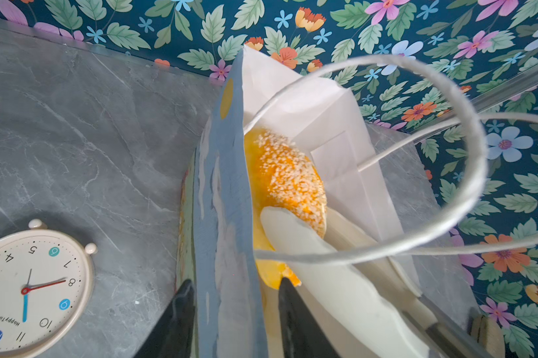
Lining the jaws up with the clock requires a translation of 24.0 cm to the left and 13.9 cm down.
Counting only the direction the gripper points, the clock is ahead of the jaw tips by 9.7 cm.
